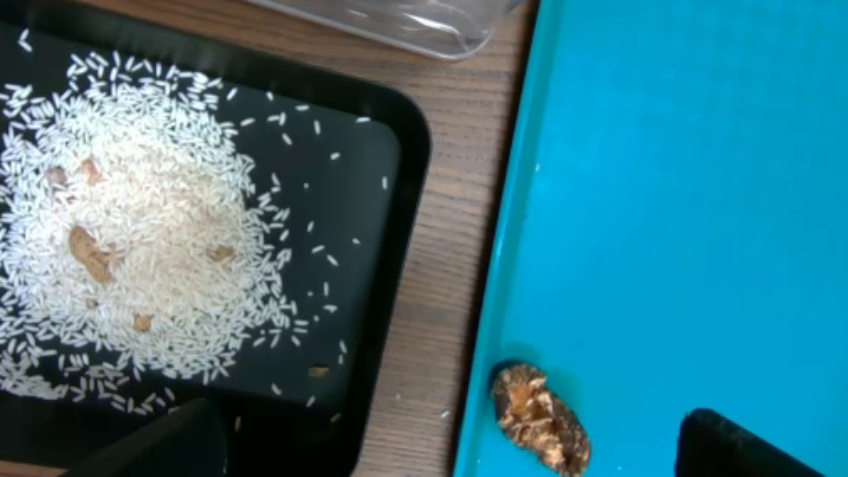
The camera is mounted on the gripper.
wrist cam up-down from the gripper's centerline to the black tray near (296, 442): down: 13.9 centimetres
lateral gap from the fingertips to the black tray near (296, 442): left: 7.8 centimetres
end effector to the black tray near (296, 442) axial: 12.8 centimetres
